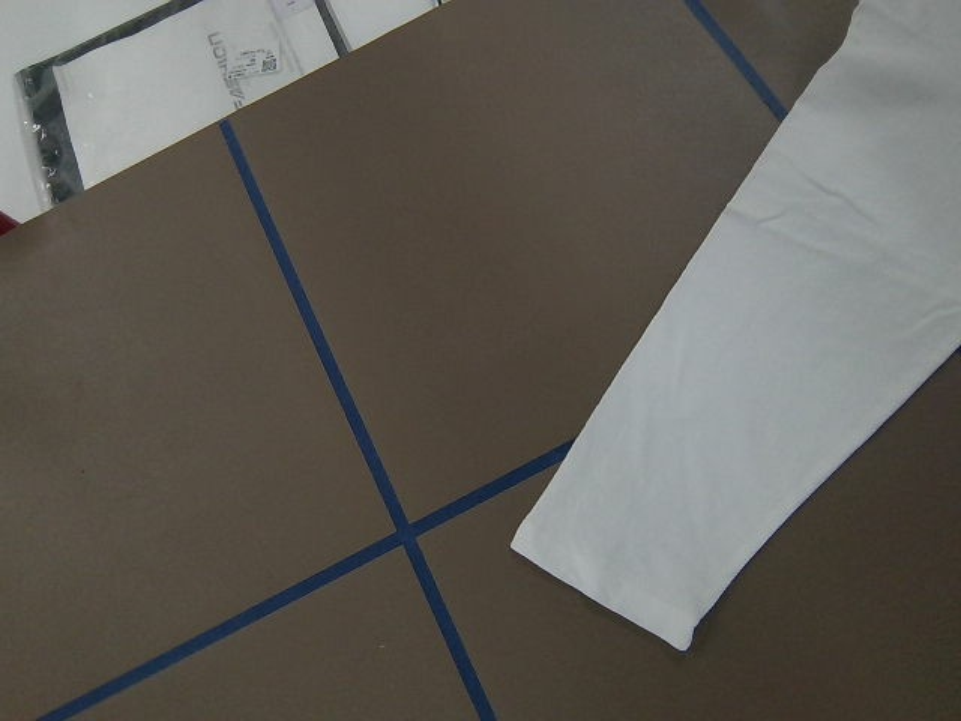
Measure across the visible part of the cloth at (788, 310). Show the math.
Actual size ≈ 17.2 cm
Endpoints: (699, 251), (912, 392)
Apparent size = √((912 − 699)² + (392 − 251)²) = 255 px
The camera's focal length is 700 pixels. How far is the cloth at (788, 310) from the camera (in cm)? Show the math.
Distance from the camera = focal length × actual size ÷ apparent size = 700 × 17.2 ÷ 255 = 47.2 cm
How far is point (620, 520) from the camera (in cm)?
47.4
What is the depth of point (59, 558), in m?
0.523
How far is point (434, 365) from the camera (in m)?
0.525
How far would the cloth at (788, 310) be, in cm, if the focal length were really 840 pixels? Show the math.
Distance from the camera = focal length × actual size ÷ apparent size = 840 × 17.2 ÷ 255 = 56.7 cm
